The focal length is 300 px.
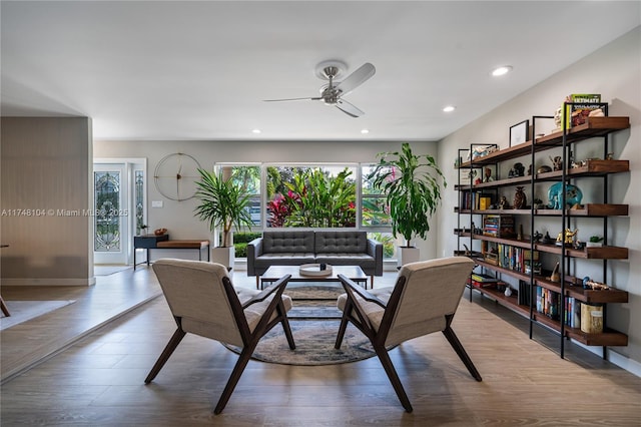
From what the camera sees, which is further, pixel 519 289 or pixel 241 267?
pixel 241 267

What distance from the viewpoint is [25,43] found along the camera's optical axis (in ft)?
7.63

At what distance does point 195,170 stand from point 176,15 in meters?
4.09

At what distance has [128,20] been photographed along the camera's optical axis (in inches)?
80.4

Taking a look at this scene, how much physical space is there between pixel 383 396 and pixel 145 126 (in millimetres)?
4953

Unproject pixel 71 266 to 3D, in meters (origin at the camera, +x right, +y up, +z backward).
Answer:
(-3.58, -0.76, -4.33)

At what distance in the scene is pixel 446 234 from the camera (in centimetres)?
542

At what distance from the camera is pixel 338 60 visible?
2.56 meters

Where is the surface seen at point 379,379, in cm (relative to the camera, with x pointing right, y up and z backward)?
(40, -114, -207)

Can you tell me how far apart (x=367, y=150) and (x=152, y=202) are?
4.24 metres

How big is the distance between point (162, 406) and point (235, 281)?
10.3 feet

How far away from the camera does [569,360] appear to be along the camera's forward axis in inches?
92.2

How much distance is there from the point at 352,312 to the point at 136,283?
3710 millimetres

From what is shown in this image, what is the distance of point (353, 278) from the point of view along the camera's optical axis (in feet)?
11.0

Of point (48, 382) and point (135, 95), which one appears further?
point (135, 95)

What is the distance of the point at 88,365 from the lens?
2.24 metres

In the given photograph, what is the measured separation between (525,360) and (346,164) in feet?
13.9

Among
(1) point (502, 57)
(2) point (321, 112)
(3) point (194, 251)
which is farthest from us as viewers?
(3) point (194, 251)

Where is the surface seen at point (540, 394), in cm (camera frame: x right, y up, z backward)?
(139, -114, -191)

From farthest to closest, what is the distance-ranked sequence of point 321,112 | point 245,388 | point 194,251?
point 194,251
point 321,112
point 245,388

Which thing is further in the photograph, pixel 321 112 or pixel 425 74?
pixel 321 112

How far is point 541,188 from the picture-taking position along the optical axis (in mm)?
3066

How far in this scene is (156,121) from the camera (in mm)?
4477
